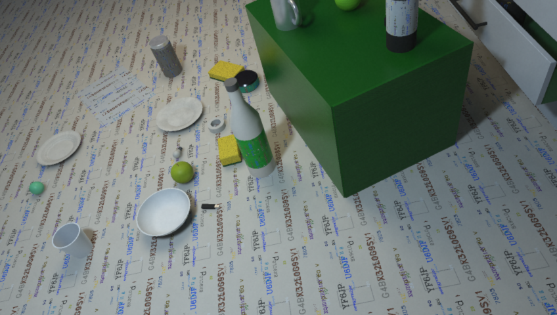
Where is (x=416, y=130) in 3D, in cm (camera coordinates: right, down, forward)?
(31.4, -6.2, 91.6)

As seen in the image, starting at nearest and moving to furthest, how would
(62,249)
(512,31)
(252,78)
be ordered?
(512,31) < (62,249) < (252,78)

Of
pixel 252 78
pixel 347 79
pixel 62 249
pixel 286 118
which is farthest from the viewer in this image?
pixel 252 78

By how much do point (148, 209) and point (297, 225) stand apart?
0.404m

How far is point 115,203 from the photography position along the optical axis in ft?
3.718

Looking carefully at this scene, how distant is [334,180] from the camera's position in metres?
0.997

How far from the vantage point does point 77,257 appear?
40.40 inches

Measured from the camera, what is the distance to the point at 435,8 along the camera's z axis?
142.4 centimetres

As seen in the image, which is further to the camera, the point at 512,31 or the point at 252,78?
the point at 252,78

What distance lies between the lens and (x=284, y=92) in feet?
3.581

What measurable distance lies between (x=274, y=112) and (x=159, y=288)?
60.2cm

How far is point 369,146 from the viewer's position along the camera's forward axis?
2.904 ft

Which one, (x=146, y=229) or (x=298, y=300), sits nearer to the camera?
(x=298, y=300)

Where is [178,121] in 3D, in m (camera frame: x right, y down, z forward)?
(-0.325, -0.118, 1.304)

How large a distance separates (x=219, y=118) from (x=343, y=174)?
49.6 centimetres

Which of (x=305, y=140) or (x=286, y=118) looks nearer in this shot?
(x=305, y=140)

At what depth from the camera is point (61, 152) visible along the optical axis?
1.322 meters

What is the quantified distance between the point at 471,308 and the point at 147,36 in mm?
1554

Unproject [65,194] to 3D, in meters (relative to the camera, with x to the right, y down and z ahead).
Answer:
(-0.634, 0.110, 1.196)

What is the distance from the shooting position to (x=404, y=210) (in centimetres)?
93.2

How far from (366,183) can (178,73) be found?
2.774 ft

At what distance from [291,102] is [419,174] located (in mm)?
374

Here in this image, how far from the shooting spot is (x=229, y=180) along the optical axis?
1102mm
